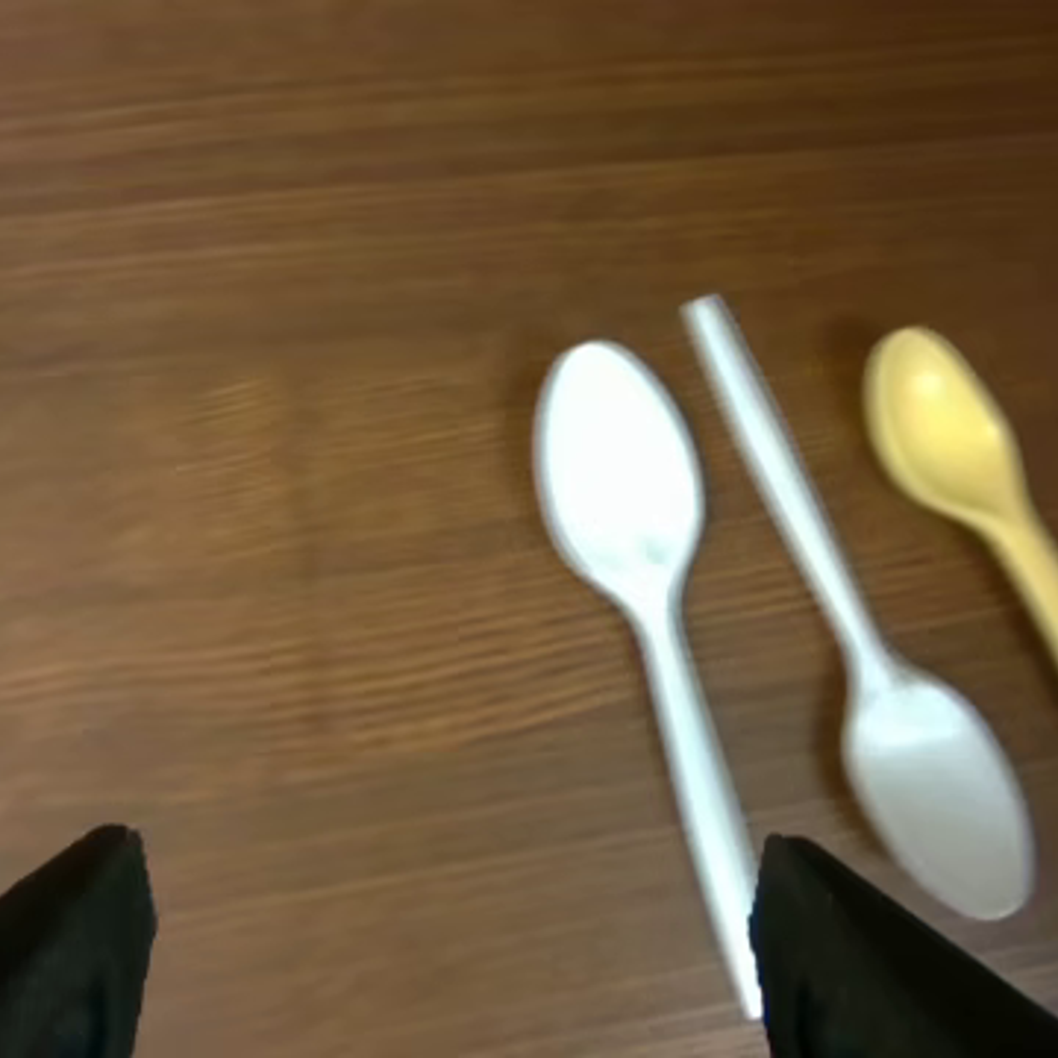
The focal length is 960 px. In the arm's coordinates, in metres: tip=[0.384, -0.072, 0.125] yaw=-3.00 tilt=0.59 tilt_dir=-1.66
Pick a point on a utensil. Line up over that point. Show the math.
Utensil: pixel (938, 424)
Spot straight below the gripper: (367, 752)
Offset right in the picture ≈ 0.145 m
Offset up in the picture ≈ 0.081 m
Picture right, in the arm's axes = (cos(yaw), sin(yaw)) = (cos(-3.00), sin(-3.00)) = (-0.990, -0.141)
Picture up, in the arm's axes = (-sin(yaw), cos(yaw)) = (0.141, -0.990)
Move = offset right × picture right + offset up × picture up = 0.145 × (-0.990, -0.141) + 0.081 × (0.141, -0.990) = (-0.132, -0.101) m
New position = tip + move = (0.384, -0.072) + (-0.132, -0.101) = (0.252, -0.173) m
Length of the move = √((-0.132)² + (-0.101)²) = 0.166 m
Already lined up (within 0.02 m)? 0.166 ≥ 0.02, so no
